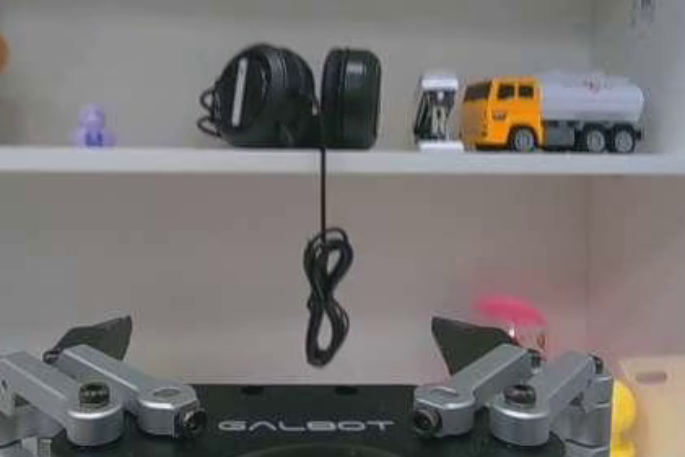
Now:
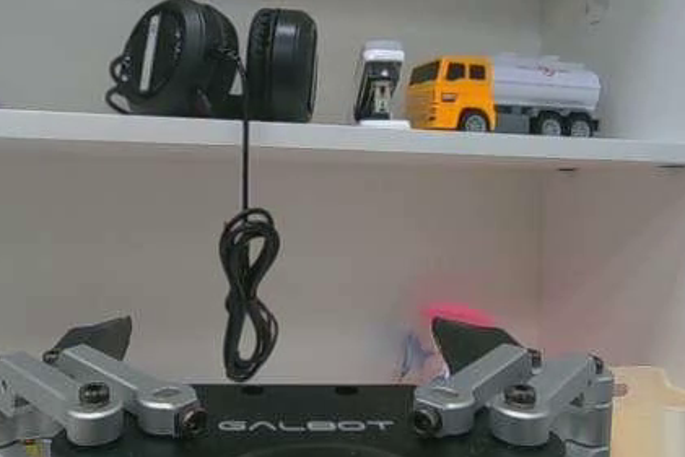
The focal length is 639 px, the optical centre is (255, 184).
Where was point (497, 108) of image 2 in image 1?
[544, 123]
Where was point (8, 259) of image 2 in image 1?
[114, 259]
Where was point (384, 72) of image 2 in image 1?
[440, 97]
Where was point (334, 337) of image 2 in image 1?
[395, 326]
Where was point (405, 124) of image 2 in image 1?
[459, 146]
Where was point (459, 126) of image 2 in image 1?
[509, 141]
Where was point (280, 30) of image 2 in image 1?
[350, 69]
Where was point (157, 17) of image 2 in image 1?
[244, 60]
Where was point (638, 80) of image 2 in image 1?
[681, 93]
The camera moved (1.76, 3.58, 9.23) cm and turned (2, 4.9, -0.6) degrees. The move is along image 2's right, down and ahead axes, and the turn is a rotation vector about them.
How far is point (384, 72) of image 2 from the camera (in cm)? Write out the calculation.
Match in image 1: (440, 97)
Lens distortion: small
Corrected for the turn = (440, 97) rotated by (-2, -4.9, 0.6) degrees = (382, 123)
Parallax in y = 123 - 72 = 51 px
Pixels from centre = 123 - 184 = -61 px
Depth = (focal length * move down - pixels from centre * move ahead) / parallax = (639 * 3.58 - (-61) * 9.23) / 51 = (2287.62 - (-563.03)) / 51 = 2850.65 / 51 = 55.9 cm
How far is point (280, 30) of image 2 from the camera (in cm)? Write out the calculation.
Match in image 1: (350, 69)
Lens distortion: small
Corrected for the turn = (350, 69) rotated by (-2, -4.9, 0.6) degrees = (295, 94)
Parallax in y = 94 - 30 = 64 px
Pixels from centre = 94 - 184 = -90 px
Depth = (focal length * move down - pixels from centre * move ahead) / parallax = (639 * 3.58 - (-90) * 9.23) / 64 = (2287.62 - (-830.7)) / 64 = 3118.32 / 64 = 48.7 cm
